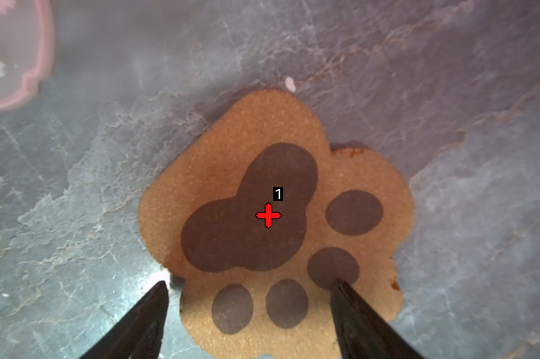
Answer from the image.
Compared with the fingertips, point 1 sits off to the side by 1.1 centimetres right.
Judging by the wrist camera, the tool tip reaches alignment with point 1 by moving up.
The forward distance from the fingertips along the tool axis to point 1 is 1.2 centimetres.
